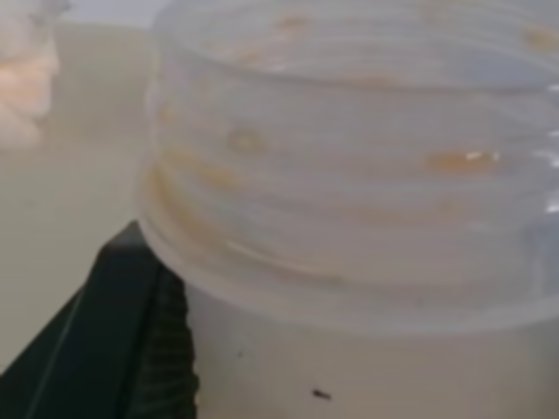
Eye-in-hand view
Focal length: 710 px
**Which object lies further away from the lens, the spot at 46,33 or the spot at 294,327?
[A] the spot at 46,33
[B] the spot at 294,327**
A

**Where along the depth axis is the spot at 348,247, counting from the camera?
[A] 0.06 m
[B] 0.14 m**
A

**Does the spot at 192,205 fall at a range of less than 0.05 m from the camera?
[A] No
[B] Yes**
A

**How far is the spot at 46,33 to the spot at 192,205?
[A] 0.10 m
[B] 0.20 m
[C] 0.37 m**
C

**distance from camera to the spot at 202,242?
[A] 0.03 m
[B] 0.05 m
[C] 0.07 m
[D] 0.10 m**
C

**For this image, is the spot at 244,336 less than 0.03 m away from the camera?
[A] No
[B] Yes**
A

